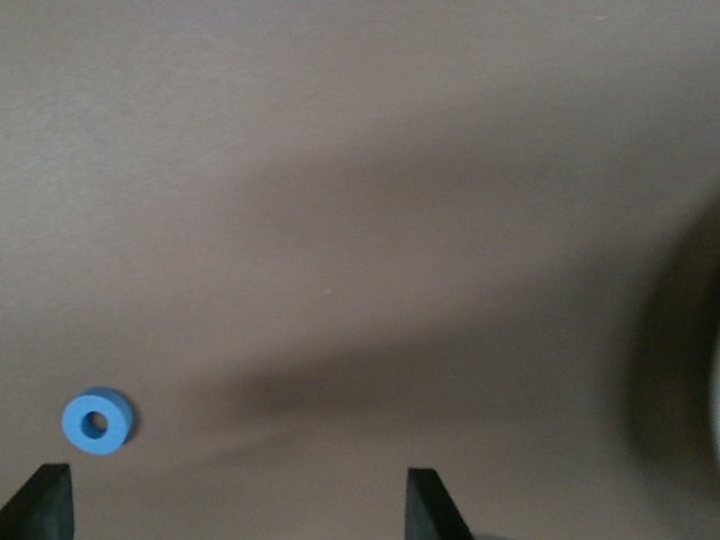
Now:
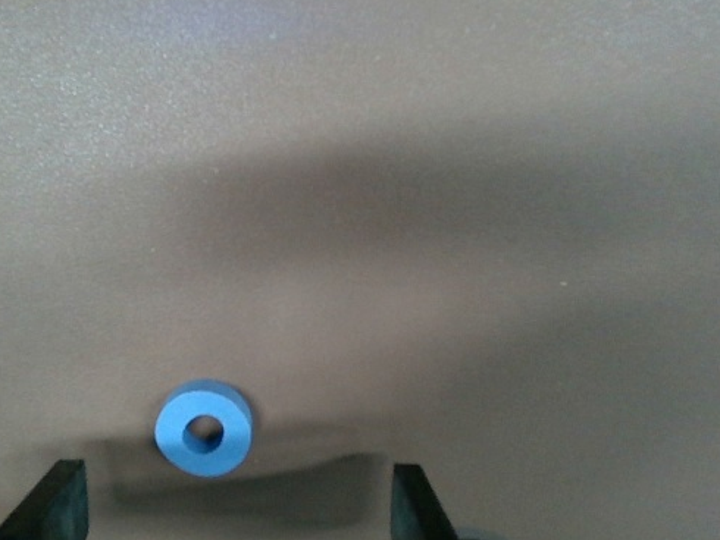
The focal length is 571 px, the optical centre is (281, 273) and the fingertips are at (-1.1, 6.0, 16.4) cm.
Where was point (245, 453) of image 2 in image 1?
[125, 437]
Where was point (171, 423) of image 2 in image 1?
[70, 419]
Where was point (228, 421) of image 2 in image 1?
[109, 414]
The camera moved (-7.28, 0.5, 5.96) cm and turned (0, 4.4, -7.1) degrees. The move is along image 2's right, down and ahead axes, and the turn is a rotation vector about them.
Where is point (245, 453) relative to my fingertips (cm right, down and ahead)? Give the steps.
Same point in image 1: (125, 437)
Lens distortion: small
Corrected for the turn = (125, 437) rotated by (0, -4.4, 7.1) degrees = (57, 417)
Disparity in x = 57 - 245 = -188 px
Pixels from centre = 57 - 281 = -224 px
Depth = (focal length * move right - pixels from centre * move ahead) / disparity = (571 * (-7.28) - (-224) * 5.96) / (-188) = (-4156.88 - (-1335.04)) / (-188) = -2821.84 / (-188) = 15.0 cm
Right of the camera = (x - centre x) * depth / focal length = (245 - 281) * 15.0 / 571 = -0.9 cm
Down from the camera = (y - centre y) * depth / focal length = (453 - 273) * 15.0 / 571 = 4.7 cm
From the fingertips = (right, down, depth) - fingertips = (-0.9, 4.7, 15.0) - (-1.1, 6.0, 16.4) = (0.2, -1.3, -1.4) cm
Between the fingers? maybe
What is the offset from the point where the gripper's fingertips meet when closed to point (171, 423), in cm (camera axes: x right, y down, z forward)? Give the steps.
Same point in image 1: (70, 419)
Lens distortion: small
Corrected for the turn = (70, 419) rotated by (0, -4.4, 7.1) degrees = (1, 393)
Disparity in x = 1 - 171 = -170 px
Pixels from centre = 1 - 281 = -280 px
Depth = (focal length * move right - pixels from centre * move ahead) / disparity = (571 * (-7.28) - (-280) * 5.96) / (-170) = (-4156.88 - (-1668.8)) / (-170) = -2488.08 / (-170) = 14.6 cm
Right of the camera = (x - centre x) * depth / focal length = (171 - 281) * 14.6 / 571 = -2.8 cm
Down from the camera = (y - centre y) * depth / focal length = (423 - 273) * 14.6 / 571 = 3.8 cm
From the fingertips = (right, down, depth) - fingertips = (-2.8, 3.8, 14.6) - (-1.1, 6.0, 16.4) = (-1.7, -2.2, -1.8) cm
Between the fingers? no
